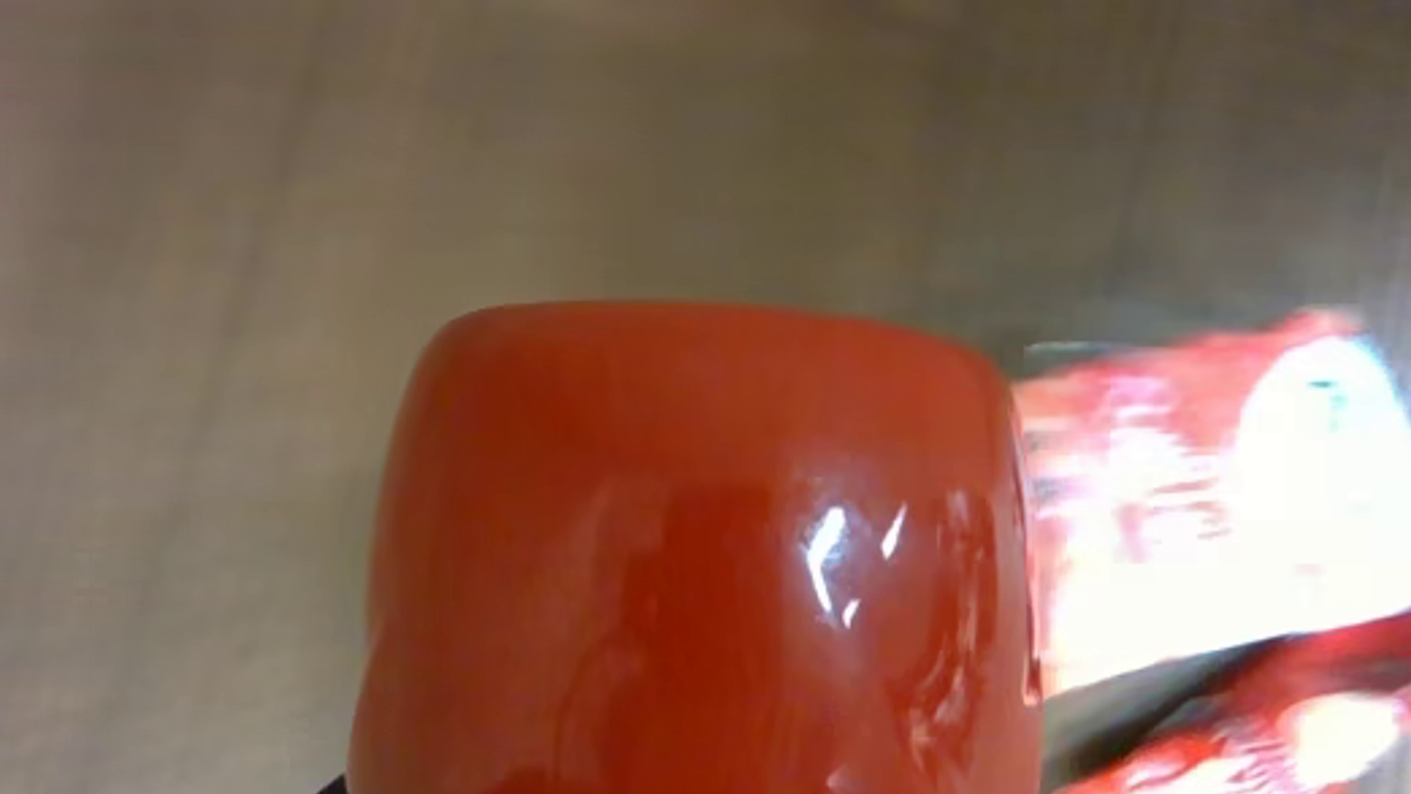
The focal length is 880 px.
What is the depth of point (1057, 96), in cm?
19.5
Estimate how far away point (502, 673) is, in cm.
6.3
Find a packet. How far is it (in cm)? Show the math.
Position in the image: (1233, 510)
Edge pixels: (1180, 345), (1250, 641)
Size in the image = √((1250 - 1180)² + (641 - 345)²) = 304 px
Physical size ≈ 6.3 cm
Depth = focal length · physical size / size in the image = 880 · 6.3 / 304 = 18.2 cm
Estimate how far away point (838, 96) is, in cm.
19.7
